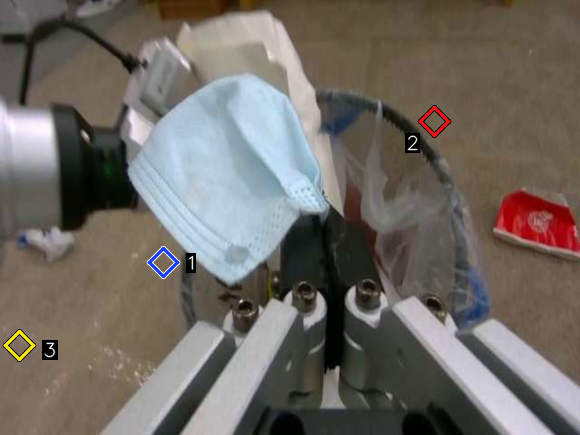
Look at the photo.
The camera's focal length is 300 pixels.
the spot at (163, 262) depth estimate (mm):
753
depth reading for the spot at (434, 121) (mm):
961
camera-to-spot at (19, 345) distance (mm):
667
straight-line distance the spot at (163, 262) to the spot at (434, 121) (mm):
888
